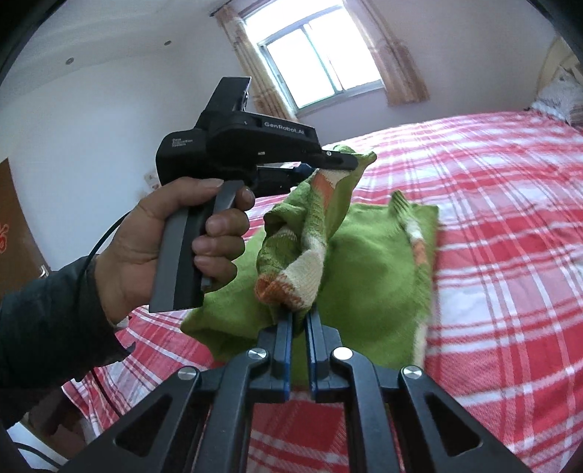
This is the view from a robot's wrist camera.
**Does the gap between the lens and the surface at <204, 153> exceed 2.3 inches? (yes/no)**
yes

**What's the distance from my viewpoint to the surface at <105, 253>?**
about 5.3 inches

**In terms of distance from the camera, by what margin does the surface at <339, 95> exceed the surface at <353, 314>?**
about 64.5 inches

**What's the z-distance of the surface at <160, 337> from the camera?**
about 10.8 inches

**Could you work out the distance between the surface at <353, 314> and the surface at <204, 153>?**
about 6.5 inches

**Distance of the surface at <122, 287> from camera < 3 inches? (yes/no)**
no

